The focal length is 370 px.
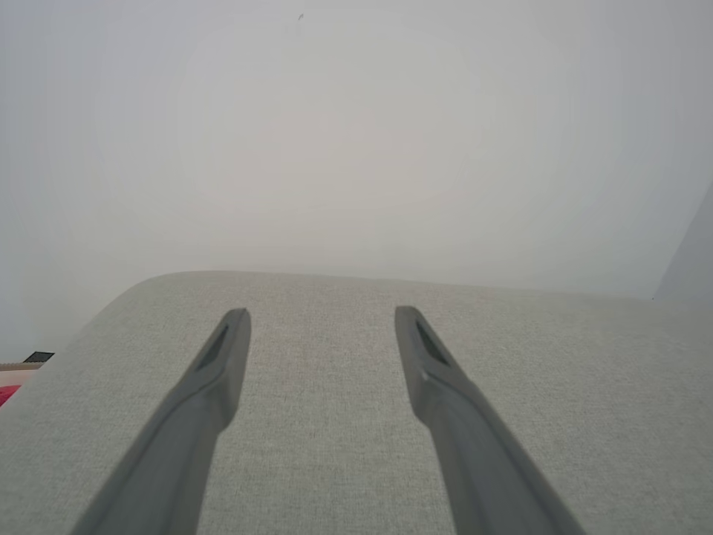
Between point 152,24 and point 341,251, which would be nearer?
point 152,24

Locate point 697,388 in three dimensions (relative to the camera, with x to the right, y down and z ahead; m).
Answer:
(0.294, 0.105, 0.329)

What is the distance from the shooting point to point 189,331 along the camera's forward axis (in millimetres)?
363

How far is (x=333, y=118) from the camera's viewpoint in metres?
0.578

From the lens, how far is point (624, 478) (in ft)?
0.836

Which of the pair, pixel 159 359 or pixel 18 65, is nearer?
pixel 159 359

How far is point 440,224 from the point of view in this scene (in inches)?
26.85

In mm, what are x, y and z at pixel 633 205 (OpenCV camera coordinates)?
(509, -115, 698)

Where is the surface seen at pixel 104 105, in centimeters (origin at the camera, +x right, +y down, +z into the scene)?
(-40.2, -25.9, 53.9)

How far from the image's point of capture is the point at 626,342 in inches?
14.94

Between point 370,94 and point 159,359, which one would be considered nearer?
point 159,359

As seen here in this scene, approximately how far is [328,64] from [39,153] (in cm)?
51.3

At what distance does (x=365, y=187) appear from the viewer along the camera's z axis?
0.637 metres

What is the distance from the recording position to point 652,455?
271 mm

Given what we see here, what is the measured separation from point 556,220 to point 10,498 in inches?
31.49

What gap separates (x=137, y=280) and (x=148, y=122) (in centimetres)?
31.6

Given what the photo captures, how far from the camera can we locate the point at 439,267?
724mm

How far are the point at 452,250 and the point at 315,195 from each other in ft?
0.921

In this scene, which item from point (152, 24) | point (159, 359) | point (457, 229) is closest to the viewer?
point (159, 359)

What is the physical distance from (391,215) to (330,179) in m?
0.129

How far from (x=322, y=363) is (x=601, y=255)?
0.662 metres

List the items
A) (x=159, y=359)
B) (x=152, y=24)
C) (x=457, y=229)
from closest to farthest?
(x=159, y=359) < (x=152, y=24) < (x=457, y=229)

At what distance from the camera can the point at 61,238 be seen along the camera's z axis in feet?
2.136
